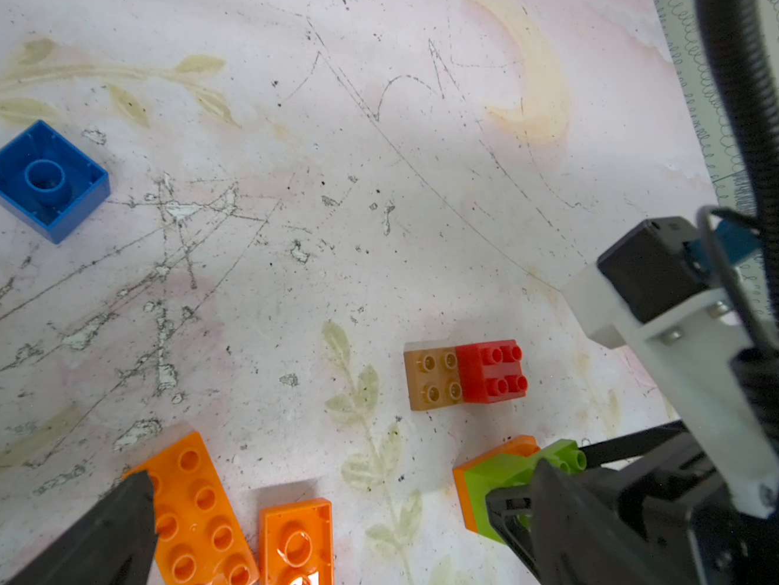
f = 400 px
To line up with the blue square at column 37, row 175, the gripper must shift left.
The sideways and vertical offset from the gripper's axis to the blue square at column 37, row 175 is 12.3 centimetres to the left and 4.8 centimetres up.
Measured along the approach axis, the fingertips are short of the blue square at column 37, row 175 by 9.5 centimetres.
